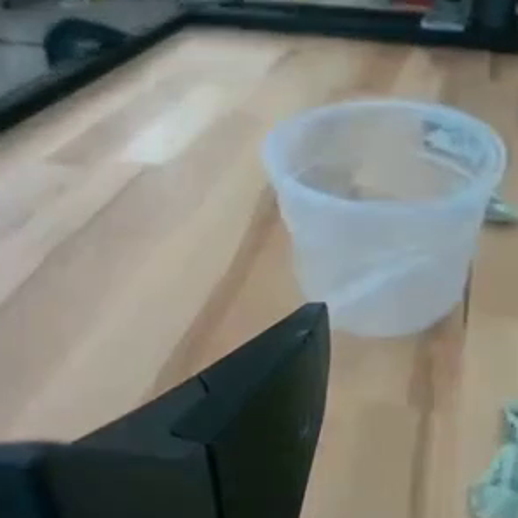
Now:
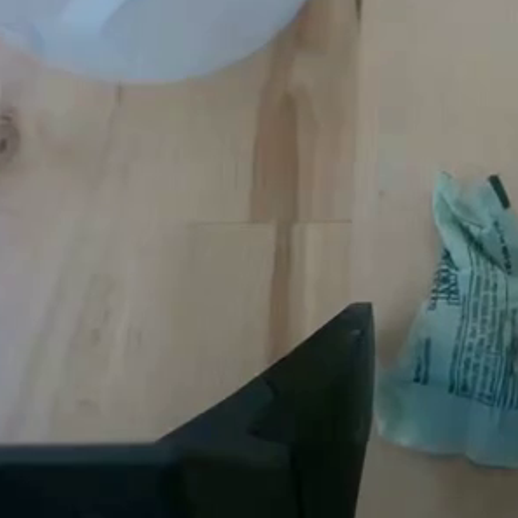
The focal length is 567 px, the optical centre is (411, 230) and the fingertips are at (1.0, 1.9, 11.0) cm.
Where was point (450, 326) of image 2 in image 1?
[512, 455]
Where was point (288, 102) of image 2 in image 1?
[428, 360]
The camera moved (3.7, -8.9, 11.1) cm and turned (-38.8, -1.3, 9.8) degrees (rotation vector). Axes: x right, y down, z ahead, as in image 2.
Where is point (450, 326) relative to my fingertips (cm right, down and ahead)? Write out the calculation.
Same point in image 1: (512, 455)
Lens distortion: small
Corrected for the turn = (512, 455) rotated by (38.8, 1.3, -9.8) degrees = (527, 35)
Shift in y = 35 - 326 = -291 px
Pixels from centre = 35 - 230 = -195 px
Depth = (focal length * move down - pixels from centre * move ahead) / shift = (567 * (-8.9) - (-195) * 11.1) / (-291) = (-5046.3 - (-2164.5)) / (-291) = -2881.8 / (-291) = 9.9 cm
Right of the camera = (x - centre x) * depth / focal length = (450 - 411) * 9.9 / 567 = 0.7 cm
Down from the camera = (y - centre y) * depth / focal length = (326 - 230) * 9.9 / 567 = 1.7 cm
From the fingertips = (right, down, depth) - fingertips = (0.7, 1.7, 9.9) - (1.0, 1.9, 11.0) = (-0.3, -0.2, -1.1) cm
Between the fingers? yes
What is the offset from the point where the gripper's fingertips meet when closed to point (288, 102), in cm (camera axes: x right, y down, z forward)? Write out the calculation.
Same point in image 1: (428, 360)
Lens distortion: small
Corrected for the turn = (428, 360) rotated by (38.8, 1.3, -9.8) degrees = (431, -50)
Shift in y = -50 - 102 = -152 px
Pixels from centre = -50 - 230 = -280 px
Depth = (focal length * move down - pixels from centre * move ahead) / shift = (567 * (-8.9) - (-280) * 11.1) / (-152) = (-5046.3 - (-3108)) / (-152) = -1938.3 / (-152) = 12.8 cm
Right of the camera = (x - centre x) * depth / focal length = (288 - 411) * 12.8 / 567 = -2.8 cm
Down from the camera = (y - centre y) * depth / focal length = (102 - 230) * 12.8 / 567 = -2.9 cm
From the fingertips = (right, down, depth) - fingertips = (-2.8, -2.9, 12.8) - (1.0, 1.9, 11.0) = (-3.8, -4.8, 1.8) cm
Between the fingers? no
